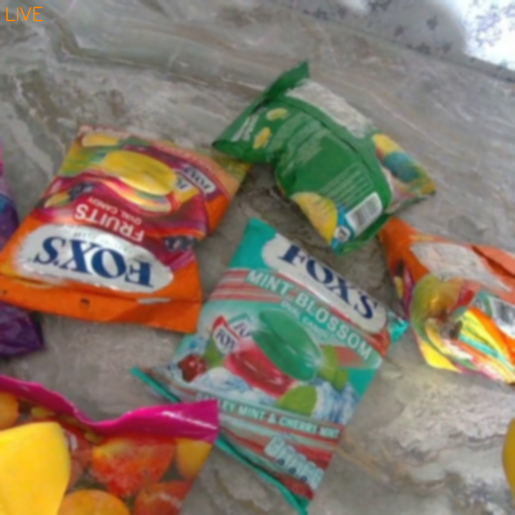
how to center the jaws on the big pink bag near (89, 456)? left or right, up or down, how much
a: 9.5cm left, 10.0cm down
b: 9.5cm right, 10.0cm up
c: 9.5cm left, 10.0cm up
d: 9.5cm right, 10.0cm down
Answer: a
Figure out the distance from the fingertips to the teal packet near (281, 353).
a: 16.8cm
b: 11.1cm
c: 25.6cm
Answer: a
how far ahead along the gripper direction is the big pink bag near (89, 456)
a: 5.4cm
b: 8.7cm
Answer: b
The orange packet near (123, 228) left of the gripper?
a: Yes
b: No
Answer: a
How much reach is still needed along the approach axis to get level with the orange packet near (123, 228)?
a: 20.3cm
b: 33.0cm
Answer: a
